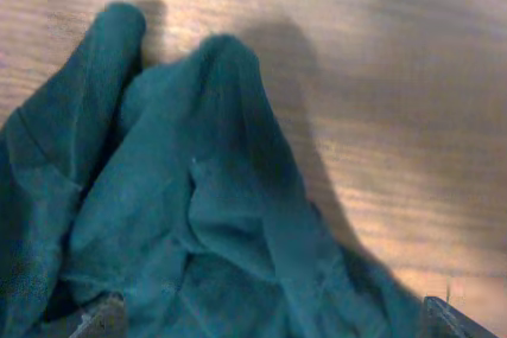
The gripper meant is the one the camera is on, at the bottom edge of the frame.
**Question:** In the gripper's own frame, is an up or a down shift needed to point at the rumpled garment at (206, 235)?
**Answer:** To aim directly at the rumpled garment at (206, 235), the end effector must shift, in its own frame, down.

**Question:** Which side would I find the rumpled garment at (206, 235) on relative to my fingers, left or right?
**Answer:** To reach the rumpled garment at (206, 235), the hand has to go left.

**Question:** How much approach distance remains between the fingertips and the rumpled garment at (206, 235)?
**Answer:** The gripper's remaining advance to be level with the rumpled garment at (206, 235) is 9 centimetres.

